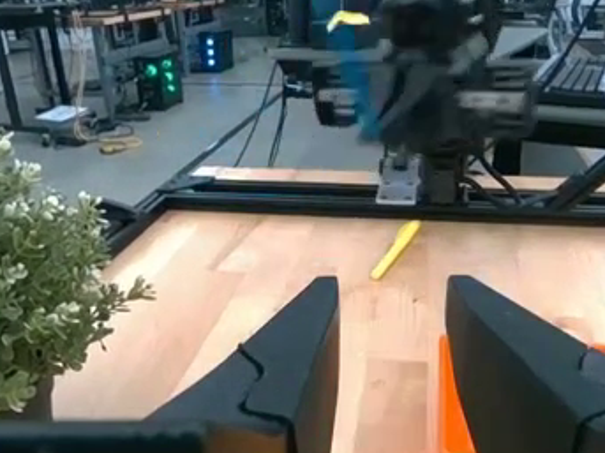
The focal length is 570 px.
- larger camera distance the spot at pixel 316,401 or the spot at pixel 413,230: the spot at pixel 413,230
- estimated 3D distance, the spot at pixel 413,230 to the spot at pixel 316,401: 61.1 cm
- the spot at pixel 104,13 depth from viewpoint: 452.5 cm
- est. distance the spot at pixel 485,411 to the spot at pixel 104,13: 500.8 cm
